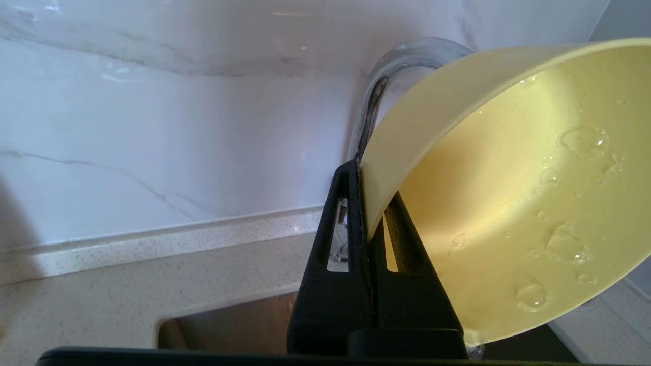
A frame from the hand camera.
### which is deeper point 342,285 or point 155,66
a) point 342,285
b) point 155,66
b

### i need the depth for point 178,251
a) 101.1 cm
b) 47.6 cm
b

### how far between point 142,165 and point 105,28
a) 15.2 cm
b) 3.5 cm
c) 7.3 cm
a

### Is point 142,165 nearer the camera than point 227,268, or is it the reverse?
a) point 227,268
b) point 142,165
b

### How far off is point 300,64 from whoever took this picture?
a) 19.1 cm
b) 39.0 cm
b

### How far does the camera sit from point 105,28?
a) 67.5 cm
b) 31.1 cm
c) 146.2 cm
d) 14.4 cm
b

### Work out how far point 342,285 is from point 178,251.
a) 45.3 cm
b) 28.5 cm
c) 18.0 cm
a

